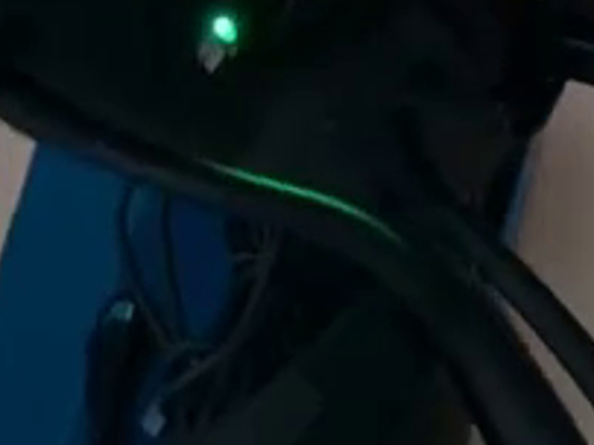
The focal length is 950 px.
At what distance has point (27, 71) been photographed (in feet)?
0.496

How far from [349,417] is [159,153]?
0.100 m

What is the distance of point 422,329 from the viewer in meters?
0.085

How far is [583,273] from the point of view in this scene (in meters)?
0.374

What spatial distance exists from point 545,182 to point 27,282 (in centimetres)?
23.3

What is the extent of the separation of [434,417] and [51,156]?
1.325 ft

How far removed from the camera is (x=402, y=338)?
8.3 centimetres

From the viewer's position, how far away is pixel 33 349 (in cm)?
45.4

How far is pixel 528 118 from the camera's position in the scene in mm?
252

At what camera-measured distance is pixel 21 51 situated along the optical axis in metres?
0.148

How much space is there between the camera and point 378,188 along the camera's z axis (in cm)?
19.9

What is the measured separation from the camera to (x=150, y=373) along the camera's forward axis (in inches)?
16.86

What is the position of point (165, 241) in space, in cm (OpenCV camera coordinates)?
(-5.2, 0.7, 41.9)

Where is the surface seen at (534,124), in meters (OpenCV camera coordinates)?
(0.065, -0.027, 0.254)

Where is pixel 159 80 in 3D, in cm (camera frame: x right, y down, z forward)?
(-2.1, -2.3, 15.7)
